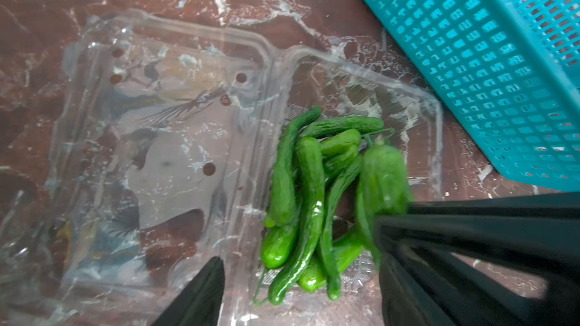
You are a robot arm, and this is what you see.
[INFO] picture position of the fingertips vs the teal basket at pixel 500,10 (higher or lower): lower
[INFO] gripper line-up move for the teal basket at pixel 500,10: right by 5.5 inches / up by 3.6 inches
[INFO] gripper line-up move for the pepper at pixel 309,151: right by 0.2 inches / up by 0.4 inches
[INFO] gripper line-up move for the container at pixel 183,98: left by 3.6 inches / up by 1.3 inches
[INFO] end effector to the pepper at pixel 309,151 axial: 2.8 inches
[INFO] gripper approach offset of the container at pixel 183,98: 4.2 inches
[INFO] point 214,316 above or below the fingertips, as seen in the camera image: below
